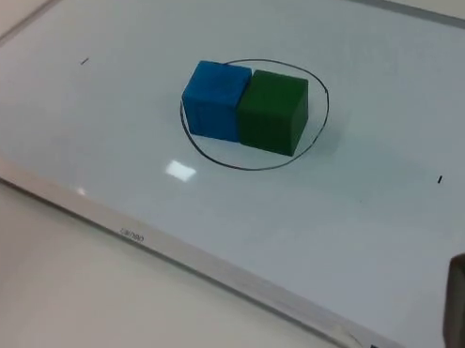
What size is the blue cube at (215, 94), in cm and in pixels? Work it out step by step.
Physical size ~ 6.5 cm
Edges: (207, 136), (221, 64)
Apparent size = sqrt((221 - 207)**2 + (136 - 64)**2) = 73 px
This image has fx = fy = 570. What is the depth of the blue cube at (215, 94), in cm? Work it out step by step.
Distance = focal length * physical size / apparent size = 570 * 6.5 / 73 = 50.8 cm
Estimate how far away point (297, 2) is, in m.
0.66
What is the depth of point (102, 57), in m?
0.61
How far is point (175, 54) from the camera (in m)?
0.61
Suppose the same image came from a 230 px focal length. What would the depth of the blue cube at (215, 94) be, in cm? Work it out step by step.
Distance = focal length * physical size / apparent size = 230 * 6.5 / 73 = 20.5 cm
